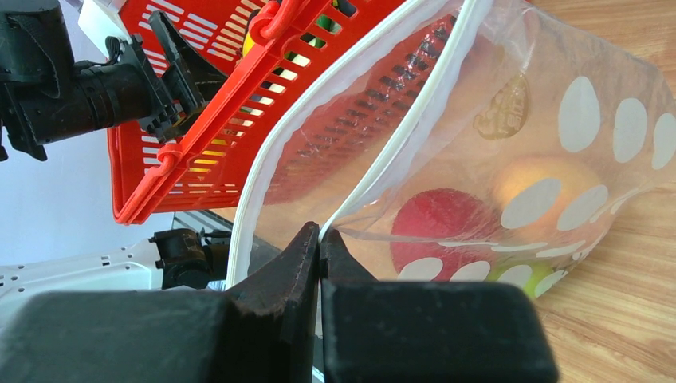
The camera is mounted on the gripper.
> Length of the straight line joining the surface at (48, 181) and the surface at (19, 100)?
Approximately 47.9 centimetres.
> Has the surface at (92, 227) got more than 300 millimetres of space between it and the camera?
Yes.
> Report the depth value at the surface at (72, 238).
Looks like 69.6 centimetres.
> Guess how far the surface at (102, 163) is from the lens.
Close to 70.5 centimetres.
